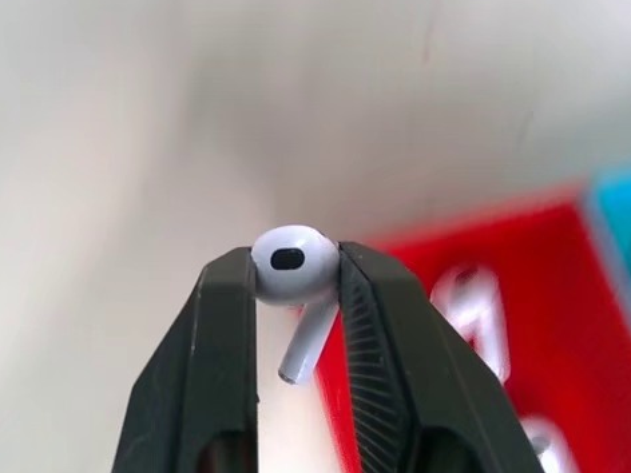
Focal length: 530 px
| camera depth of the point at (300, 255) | 9.7 cm |
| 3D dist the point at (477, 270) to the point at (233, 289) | 9.6 cm |
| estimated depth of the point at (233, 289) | 7.6 cm |
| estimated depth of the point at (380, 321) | 7.2 cm |
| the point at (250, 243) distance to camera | 16.3 cm |
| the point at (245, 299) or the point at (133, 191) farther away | the point at (133, 191) |
